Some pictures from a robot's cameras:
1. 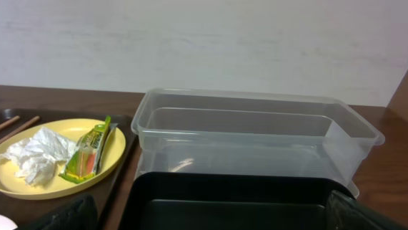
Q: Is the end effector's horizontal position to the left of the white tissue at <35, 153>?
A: no
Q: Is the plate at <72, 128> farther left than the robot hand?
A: yes
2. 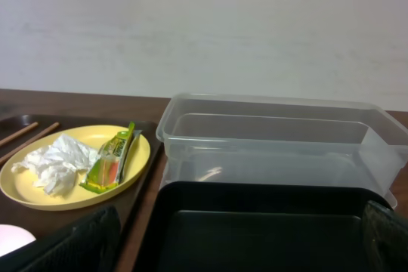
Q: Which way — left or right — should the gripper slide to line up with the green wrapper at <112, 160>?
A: left
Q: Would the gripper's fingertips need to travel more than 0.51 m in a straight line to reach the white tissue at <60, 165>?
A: no
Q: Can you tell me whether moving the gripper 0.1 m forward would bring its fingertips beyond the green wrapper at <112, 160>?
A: no
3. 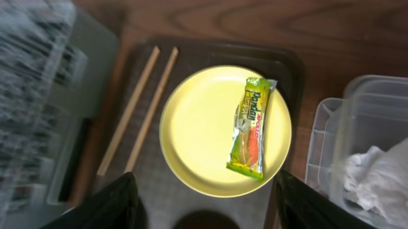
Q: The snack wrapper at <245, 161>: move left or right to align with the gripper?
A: left
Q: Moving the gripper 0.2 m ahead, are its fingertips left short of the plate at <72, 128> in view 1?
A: yes
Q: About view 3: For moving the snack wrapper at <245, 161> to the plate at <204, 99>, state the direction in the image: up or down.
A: up
